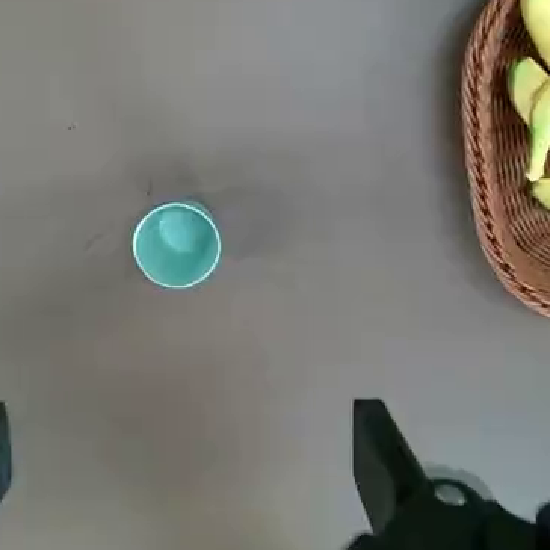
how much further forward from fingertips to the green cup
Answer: ~17.2 inches.
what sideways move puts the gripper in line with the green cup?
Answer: Left 1.5 inches.
